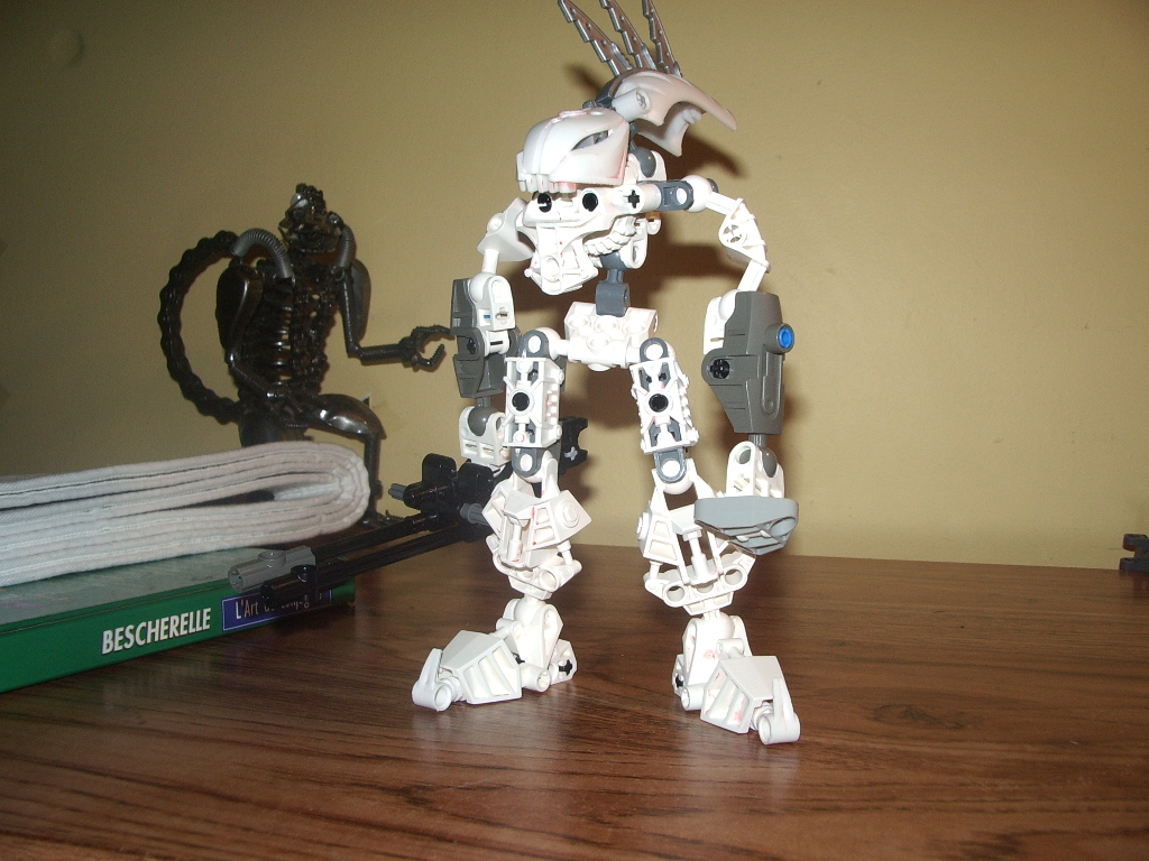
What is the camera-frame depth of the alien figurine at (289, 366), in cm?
59.5
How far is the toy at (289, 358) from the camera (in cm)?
59.5
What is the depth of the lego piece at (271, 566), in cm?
31.9
